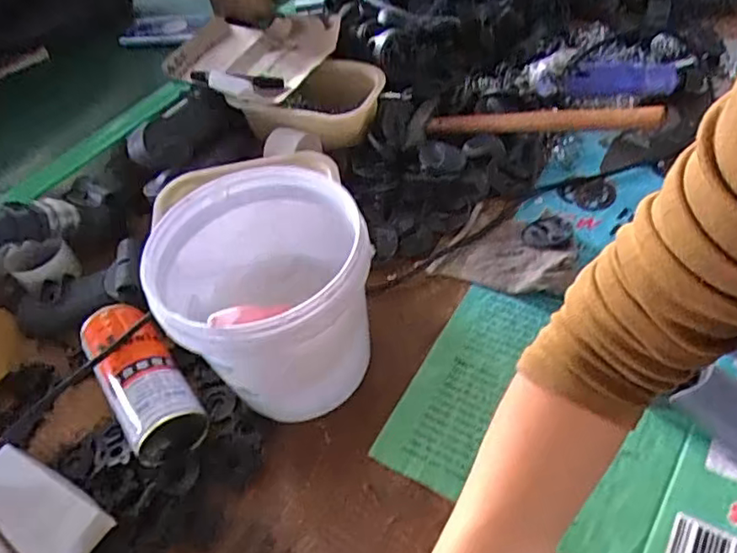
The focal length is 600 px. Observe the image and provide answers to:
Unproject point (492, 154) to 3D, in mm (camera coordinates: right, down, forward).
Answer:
(157, -154, 748)

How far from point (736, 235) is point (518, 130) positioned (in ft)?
1.726

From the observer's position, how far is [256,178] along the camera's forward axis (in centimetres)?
54.2

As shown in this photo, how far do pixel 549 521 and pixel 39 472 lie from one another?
436 mm

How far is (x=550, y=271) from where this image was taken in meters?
0.604

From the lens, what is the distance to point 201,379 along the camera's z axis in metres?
0.607

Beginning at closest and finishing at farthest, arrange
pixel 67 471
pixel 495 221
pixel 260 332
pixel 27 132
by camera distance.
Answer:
pixel 260 332 < pixel 67 471 < pixel 495 221 < pixel 27 132

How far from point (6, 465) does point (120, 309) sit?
6.40 inches

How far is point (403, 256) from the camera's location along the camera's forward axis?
67.9cm

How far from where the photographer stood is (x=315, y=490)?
20.70 inches

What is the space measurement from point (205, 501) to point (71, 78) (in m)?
0.764

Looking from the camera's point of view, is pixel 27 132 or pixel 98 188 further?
pixel 27 132

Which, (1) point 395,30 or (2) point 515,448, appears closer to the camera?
(2) point 515,448

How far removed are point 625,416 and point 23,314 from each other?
606 millimetres

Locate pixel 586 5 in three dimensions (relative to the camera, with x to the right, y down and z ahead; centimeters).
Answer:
(38.7, -47.9, 103.6)

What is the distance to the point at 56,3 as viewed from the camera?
844mm

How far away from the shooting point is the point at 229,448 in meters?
0.555

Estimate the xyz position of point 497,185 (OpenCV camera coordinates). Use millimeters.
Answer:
(160, -113, 732)

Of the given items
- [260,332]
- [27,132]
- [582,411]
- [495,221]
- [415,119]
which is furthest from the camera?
[27,132]

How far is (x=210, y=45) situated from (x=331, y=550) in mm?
675

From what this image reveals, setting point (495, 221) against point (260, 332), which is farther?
point (495, 221)

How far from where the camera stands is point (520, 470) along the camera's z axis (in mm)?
321

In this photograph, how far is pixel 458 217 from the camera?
705mm
